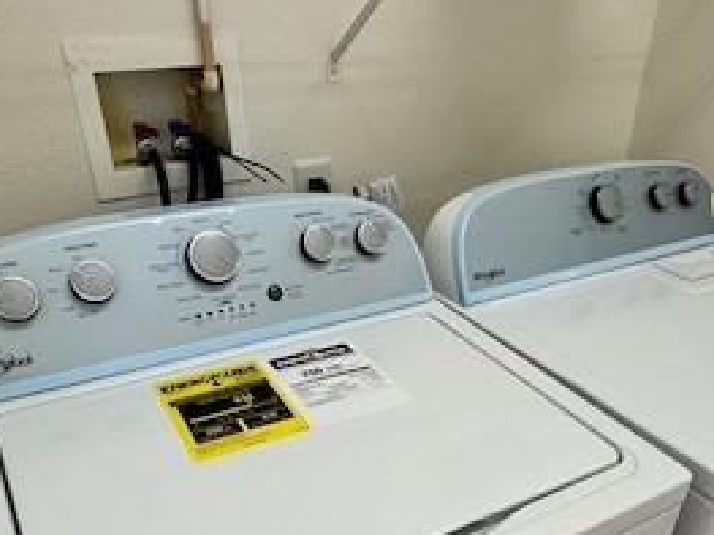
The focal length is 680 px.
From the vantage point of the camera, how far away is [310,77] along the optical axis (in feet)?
4.50

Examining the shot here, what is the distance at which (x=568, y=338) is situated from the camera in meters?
1.09

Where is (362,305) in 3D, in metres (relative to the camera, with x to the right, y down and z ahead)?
(0.01, 0.07, 1.13)

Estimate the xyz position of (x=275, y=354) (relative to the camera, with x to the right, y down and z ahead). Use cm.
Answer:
(-12, 14, 102)

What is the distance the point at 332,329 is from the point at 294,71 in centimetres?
52

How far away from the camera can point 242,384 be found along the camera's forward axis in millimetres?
937

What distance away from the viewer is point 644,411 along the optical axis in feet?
2.90

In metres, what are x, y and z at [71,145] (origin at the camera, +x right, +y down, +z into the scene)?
(-0.45, -0.18, 1.22)

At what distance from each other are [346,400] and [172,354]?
0.27m

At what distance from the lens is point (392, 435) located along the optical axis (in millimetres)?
820

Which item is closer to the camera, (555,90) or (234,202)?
(234,202)

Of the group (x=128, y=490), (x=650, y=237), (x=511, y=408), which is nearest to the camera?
(x=128, y=490)

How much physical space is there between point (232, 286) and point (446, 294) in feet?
1.30

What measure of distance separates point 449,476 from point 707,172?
129 cm

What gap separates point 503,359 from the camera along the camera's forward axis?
3.29 feet

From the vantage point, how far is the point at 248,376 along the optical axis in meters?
0.96

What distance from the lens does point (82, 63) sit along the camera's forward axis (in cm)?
119

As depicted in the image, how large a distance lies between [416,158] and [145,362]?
0.80m

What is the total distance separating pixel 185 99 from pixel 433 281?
538 millimetres

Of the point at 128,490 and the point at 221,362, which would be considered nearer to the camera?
the point at 128,490

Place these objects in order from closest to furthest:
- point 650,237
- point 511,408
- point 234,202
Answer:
1. point 511,408
2. point 234,202
3. point 650,237

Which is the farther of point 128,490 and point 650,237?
point 650,237

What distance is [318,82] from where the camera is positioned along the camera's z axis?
4.55ft
